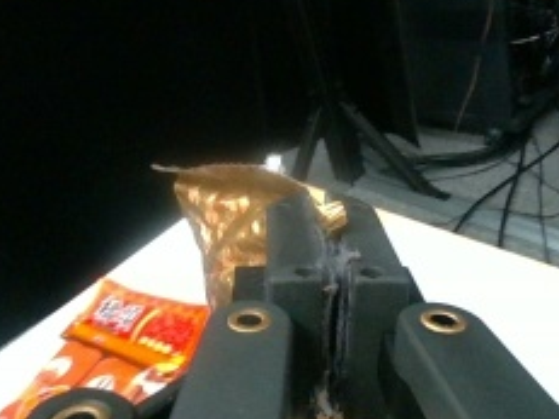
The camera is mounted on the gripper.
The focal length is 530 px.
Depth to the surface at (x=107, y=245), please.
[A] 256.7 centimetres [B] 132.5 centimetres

[B] 132.5 centimetres

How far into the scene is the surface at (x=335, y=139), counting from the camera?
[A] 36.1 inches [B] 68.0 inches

[B] 68.0 inches

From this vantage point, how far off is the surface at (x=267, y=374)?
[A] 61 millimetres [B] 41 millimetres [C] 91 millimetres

[A] 61 millimetres

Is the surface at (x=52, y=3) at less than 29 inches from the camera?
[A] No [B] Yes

[A] No

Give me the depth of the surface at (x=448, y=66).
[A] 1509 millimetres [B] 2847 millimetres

[A] 1509 millimetres

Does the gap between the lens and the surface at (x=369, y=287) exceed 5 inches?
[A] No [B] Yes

[A] No

